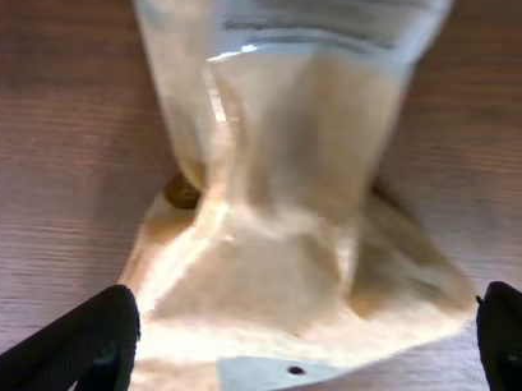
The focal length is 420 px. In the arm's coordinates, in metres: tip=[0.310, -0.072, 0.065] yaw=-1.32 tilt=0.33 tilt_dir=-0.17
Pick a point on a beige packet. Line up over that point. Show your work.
Beige packet: at (290, 281)
Going straight down, the gripper lands at: (299, 250)
Gap right in the image ≈ -0.003 m
Gap up in the image ≈ -0.011 m
Image right, in the arm's axes = (cos(yaw), sin(yaw)) = (cos(-1.32), sin(-1.32)) = (0.248, -0.969)
Image up, in the arm's axes = (-sin(yaw), cos(yaw)) = (0.969, 0.248)
Move = gap right × image right + gap up × image up = -0.003 × (0.248, -0.969) + (-0.011) × (0.969, 0.248) = (-0.011, 0.000) m
Goal = tip + move = (0.310, -0.072) + (-0.011, 0.000) = (0.299, -0.072) m
Length of the move = √((-0.011)² + 0.000²) = 0.011 m
Already lined up (within 0.02 m)? 0.011 < 0.02, so yes
